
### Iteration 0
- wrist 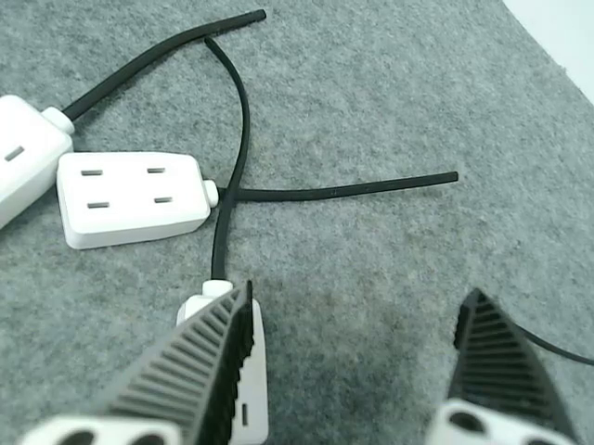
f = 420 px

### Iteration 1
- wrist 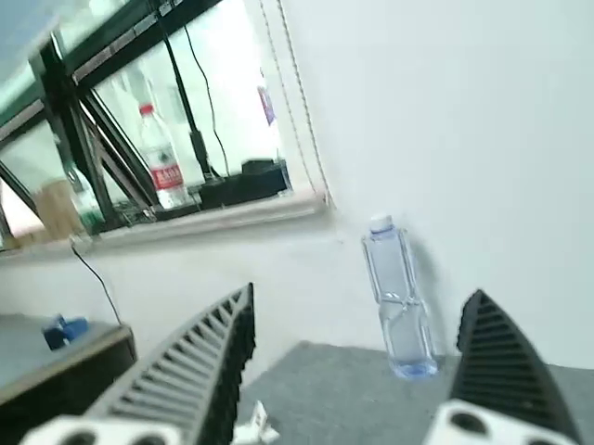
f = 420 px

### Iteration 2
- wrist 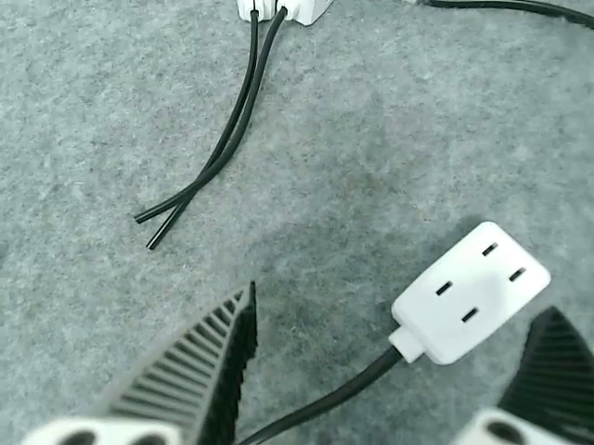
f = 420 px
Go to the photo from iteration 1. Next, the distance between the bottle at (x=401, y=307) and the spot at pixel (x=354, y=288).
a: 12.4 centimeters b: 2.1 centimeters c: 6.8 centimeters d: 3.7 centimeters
a
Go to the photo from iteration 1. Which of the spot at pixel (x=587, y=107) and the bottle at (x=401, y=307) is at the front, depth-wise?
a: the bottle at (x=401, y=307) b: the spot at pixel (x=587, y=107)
b
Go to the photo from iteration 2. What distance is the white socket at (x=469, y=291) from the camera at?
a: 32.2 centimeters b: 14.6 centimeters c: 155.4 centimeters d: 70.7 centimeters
b
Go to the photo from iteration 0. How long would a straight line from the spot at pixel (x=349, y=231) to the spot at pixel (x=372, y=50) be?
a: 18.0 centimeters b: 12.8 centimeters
b
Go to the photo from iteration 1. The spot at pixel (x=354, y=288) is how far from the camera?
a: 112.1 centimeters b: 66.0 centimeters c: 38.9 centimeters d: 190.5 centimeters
b
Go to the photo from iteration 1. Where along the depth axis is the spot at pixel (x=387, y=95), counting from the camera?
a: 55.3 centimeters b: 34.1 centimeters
a
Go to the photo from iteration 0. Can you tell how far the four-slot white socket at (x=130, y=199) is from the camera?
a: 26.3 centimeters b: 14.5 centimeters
b
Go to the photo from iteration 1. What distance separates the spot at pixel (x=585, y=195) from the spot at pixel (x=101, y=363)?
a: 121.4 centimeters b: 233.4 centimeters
a
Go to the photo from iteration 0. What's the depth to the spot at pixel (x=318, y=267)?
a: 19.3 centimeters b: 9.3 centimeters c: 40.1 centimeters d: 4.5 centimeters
a
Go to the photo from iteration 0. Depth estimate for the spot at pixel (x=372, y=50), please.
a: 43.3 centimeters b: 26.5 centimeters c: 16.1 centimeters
b
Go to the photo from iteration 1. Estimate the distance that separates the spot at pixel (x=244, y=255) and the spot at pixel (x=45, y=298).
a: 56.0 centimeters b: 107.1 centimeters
b
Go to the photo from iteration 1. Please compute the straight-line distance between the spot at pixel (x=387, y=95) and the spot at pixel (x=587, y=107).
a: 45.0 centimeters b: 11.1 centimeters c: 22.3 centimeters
c
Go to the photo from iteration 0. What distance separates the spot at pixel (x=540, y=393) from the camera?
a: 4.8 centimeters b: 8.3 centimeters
b
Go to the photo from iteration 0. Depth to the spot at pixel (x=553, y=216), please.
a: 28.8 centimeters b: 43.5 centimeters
a
